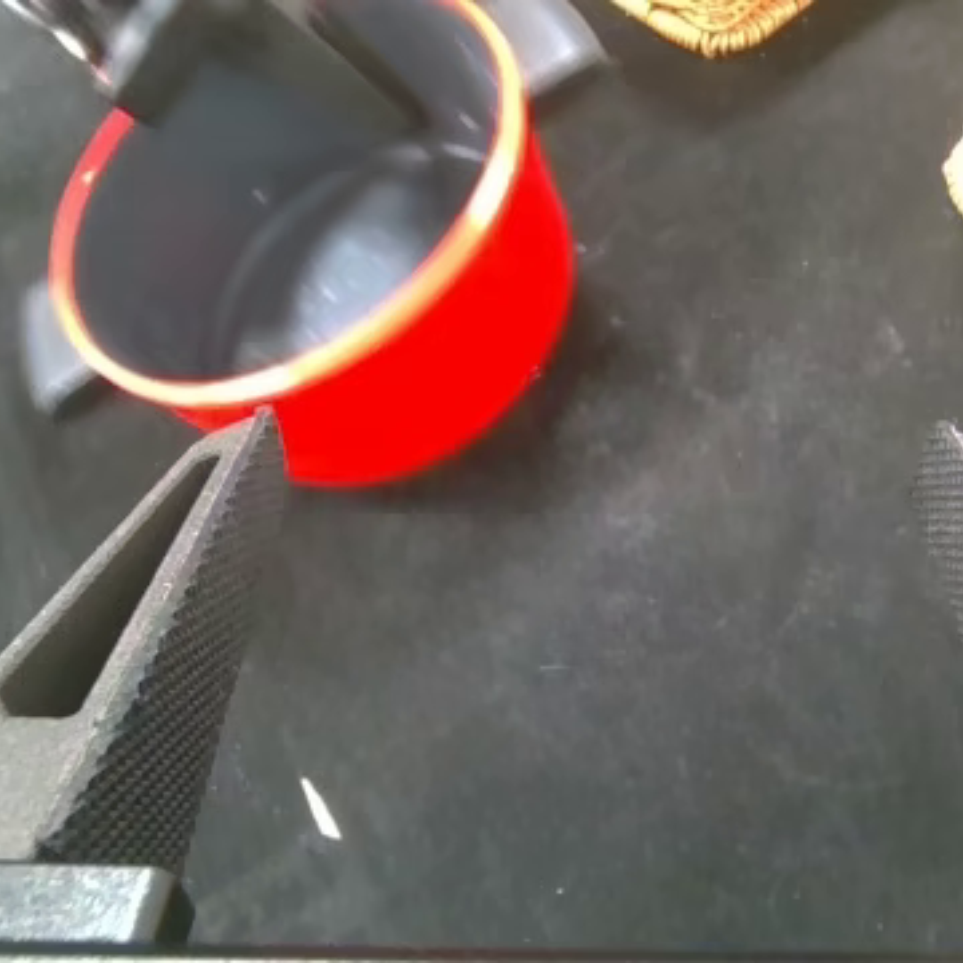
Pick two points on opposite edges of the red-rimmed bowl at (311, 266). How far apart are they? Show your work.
Physical span ≈ 14.1 cm
Edge pixels: (226, 71), (429, 463)
Span in pixels = sqrt((429 - 226)^2 + (463 - 71)^2) = 441 px
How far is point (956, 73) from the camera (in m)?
0.305
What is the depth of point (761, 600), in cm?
24.6
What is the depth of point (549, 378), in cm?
29.3
